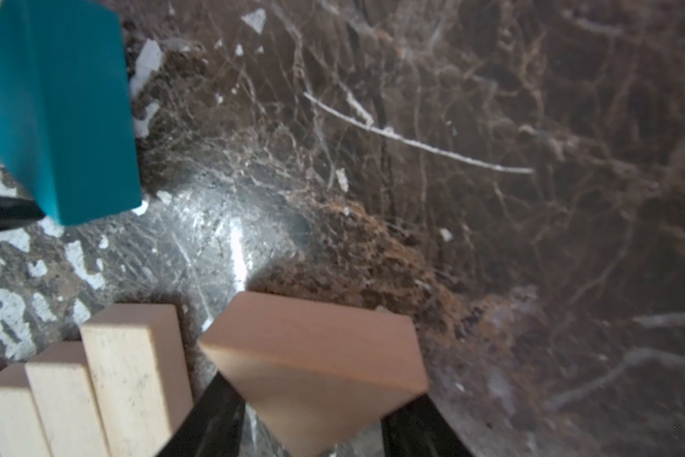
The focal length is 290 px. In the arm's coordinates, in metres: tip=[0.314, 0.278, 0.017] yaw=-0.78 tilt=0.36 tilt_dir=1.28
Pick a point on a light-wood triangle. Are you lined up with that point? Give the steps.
Light-wood triangle: pixel (316, 361)
Going straight down, the gripper lands at: (311, 365)
Offset right in the image ≈ 0.004 m
Offset up in the image ≈ 0.018 m
Image right, in the arm's axes = (cos(yaw), sin(yaw)) = (cos(-0.78), sin(-0.78)) = (0.711, -0.703)
Image up, in the arm's axes = (-sin(yaw), cos(yaw)) = (0.703, 0.711)
Move = offset right * image right + offset up * image up = 0.004 * (0.711, -0.703) + 0.018 * (0.703, 0.711) = (0.015, 0.010) m
Goal = tip + move = (0.314, 0.278) + (0.015, 0.010) = (0.329, 0.288) m
Distance to move = sqrt(0.015^2 + 0.010^2) = 0.018 m
Lined up (within 0.02 m)? 0.018 < 0.02, so yes
